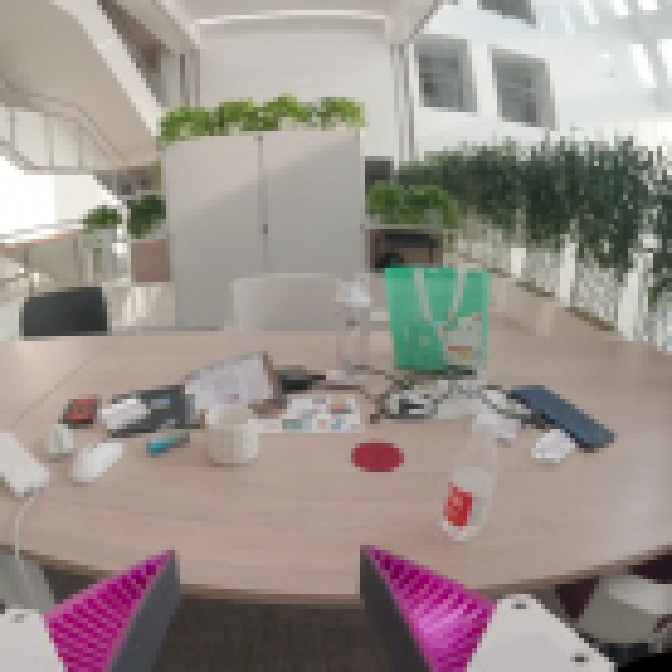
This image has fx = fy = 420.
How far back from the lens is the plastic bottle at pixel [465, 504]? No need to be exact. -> ~49 cm
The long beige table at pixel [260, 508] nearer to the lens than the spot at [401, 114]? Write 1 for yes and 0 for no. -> 1
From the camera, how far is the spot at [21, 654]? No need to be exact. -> ~5 cm
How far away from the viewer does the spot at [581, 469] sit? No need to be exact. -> ~65 cm
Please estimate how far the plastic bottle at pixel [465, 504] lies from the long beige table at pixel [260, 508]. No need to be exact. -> ~29 cm
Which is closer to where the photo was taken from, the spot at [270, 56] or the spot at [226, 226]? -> The spot at [226, 226]
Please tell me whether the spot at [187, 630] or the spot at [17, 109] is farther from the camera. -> The spot at [17, 109]
